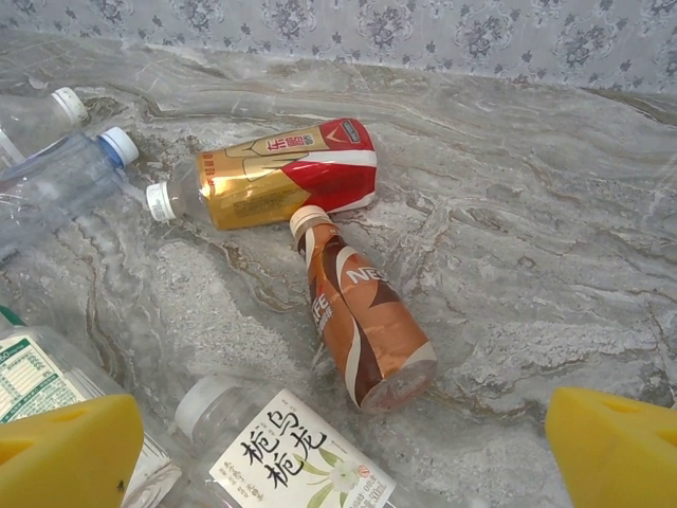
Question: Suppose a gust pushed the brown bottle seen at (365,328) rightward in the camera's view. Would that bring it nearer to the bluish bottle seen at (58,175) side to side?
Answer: no

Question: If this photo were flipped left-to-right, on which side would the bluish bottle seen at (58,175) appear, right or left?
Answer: right

